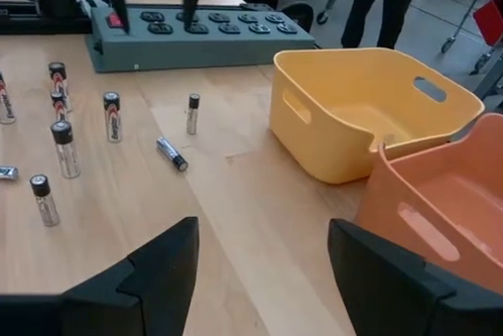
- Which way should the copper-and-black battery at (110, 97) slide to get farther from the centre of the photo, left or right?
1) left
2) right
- 1
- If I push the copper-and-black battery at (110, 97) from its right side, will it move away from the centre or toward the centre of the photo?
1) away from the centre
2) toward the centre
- 1
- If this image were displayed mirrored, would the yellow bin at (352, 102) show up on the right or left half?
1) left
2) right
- 1
